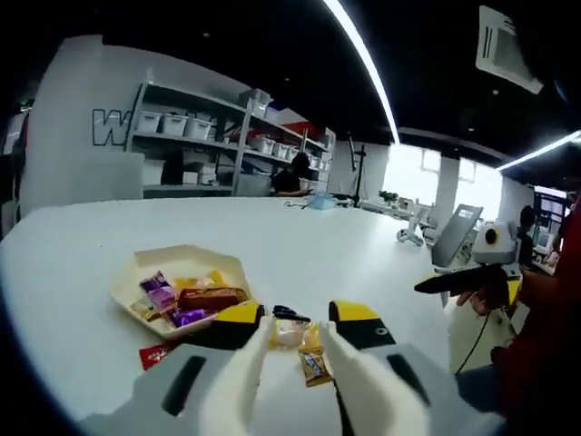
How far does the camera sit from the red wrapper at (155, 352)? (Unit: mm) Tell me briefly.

The red wrapper at (155, 352) appears at a camera distance of 109 mm.

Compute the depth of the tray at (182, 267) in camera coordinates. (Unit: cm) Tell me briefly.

Measured from the camera, the tray at (182, 267) is 27.9 cm away.

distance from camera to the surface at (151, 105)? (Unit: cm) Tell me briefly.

In camera coordinates, the surface at (151, 105) has a depth of 153.9 cm.

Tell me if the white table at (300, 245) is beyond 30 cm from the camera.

Yep

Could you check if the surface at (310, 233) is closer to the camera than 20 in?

Nope

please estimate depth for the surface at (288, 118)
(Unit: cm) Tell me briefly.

The estimated depth of the surface at (288, 118) from the camera is 380.4 cm.

